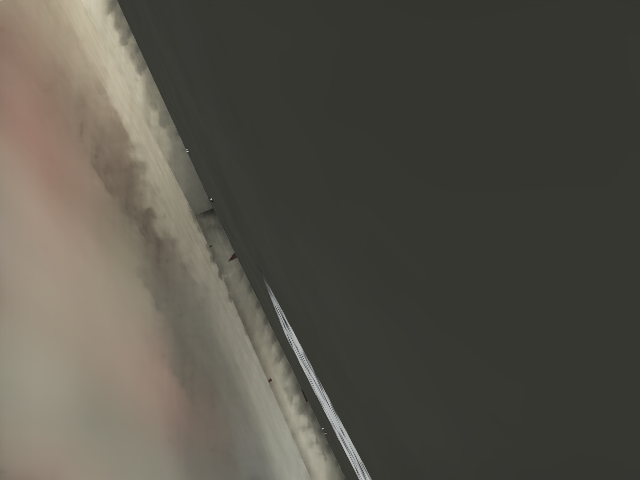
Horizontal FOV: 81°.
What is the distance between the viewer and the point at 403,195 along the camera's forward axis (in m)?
0.09

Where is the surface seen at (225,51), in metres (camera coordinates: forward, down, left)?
(0.196, -0.098, 0.049)

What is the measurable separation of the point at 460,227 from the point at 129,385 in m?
0.32

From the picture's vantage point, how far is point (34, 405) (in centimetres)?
18.9

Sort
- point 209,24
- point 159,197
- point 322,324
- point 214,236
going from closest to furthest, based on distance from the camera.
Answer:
point 209,24, point 322,324, point 159,197, point 214,236

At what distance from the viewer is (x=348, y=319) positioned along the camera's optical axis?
0.21 metres

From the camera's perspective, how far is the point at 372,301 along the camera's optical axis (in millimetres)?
151

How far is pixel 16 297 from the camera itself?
0.708 ft

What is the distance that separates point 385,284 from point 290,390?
2.29 meters

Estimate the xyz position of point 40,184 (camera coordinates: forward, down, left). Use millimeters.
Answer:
(324, -48, 240)

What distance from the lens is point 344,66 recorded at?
0.292ft

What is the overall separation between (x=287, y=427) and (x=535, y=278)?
2238 mm

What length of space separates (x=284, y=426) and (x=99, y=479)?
182.3cm

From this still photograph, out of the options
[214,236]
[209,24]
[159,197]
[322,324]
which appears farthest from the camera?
[214,236]

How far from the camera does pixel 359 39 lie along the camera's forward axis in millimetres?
78

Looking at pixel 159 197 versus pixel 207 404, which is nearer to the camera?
pixel 207 404

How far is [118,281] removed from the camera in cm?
40.7

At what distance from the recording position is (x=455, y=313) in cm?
9.2

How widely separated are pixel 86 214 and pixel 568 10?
461 mm

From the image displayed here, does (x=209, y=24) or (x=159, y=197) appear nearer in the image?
(x=209, y=24)

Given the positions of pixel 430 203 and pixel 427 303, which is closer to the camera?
pixel 430 203

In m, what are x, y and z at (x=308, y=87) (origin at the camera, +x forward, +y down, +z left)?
(0.115, -0.047, 0.004)

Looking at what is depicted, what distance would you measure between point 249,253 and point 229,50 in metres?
0.72
